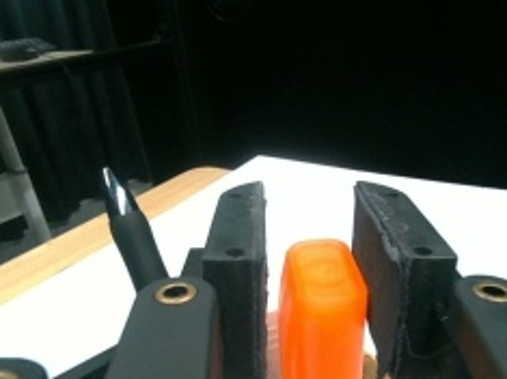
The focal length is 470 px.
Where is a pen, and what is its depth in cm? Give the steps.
Pixel: (130, 229)
Edges: (113, 232), (145, 218)
Span in pixels = sqrt((145 - 113)^2 + (232 - 218)^2) = 35 px
Physical span: about 1.0 cm
Depth = focal length * physical span / span in pixels = 470 * 1.0 / 35 = 13.4 cm
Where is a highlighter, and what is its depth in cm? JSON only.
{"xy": [324, 291], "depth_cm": 9.7}
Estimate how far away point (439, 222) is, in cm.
38.1
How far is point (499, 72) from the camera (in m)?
0.924
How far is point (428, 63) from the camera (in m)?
0.997
